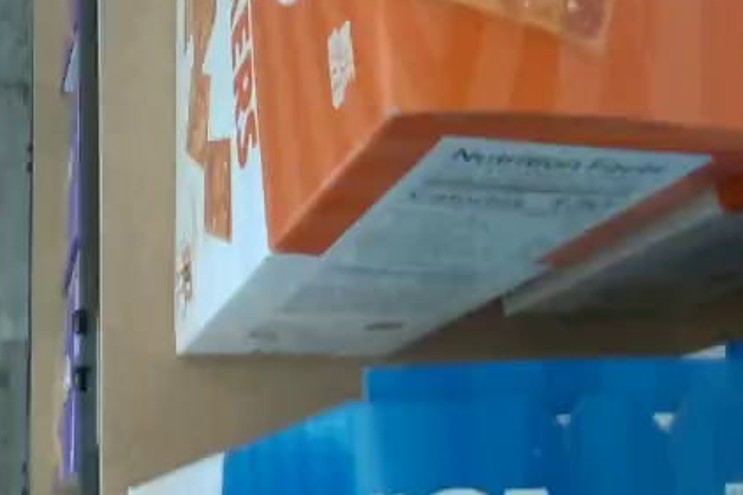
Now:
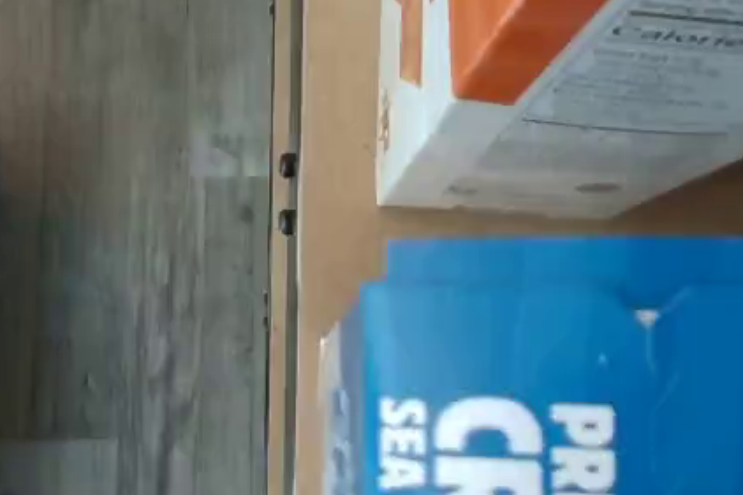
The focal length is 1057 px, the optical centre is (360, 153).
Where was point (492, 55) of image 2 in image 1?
[309, 216]
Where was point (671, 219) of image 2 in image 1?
[441, 352]
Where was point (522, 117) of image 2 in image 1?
[328, 266]
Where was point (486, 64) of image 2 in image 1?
[304, 223]
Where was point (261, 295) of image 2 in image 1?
[19, 464]
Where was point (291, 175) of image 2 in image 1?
[84, 331]
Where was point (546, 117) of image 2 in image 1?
[349, 265]
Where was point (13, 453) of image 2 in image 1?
out of view
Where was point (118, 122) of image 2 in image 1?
out of view
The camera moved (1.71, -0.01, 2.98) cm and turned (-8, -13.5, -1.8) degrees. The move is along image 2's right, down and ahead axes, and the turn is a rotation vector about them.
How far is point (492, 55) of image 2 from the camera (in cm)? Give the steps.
In image 1: (309, 216)
Lens distortion: small
With the camera's turn undone = (309, 216) rotated by (8, 13.5, 1.8) degrees = (561, 70)
Shift in x = 561 - 492 = 69 px
Pixels from centre = 561 - 360 = 201 px
Depth = (focal length * move right - pixels from centre * move ahead) / shift = (1057 * 1.71 - 201 * 2.98) / 69 = (1807.47 - 598.98) / 69 = 1208.49 / 69 = 17.5 cm
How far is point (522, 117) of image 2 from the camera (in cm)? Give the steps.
In image 1: (328, 266)
Lens distortion: small
With the camera's turn undone = (328, 266) rotated by (8, 13.5, 1.8) degrees = (579, 121)
Shift in x = 579 - 522 = 57 px
Pixels from centre = 579 - 360 = 219 px
Depth = (focal length * move right - pixels from centre * move ahead) / shift = (1057 * 1.71 - 219 * 2.98) / 57 = (1807.47 - 652.62) / 57 = 1154.85 / 57 = 20.3 cm
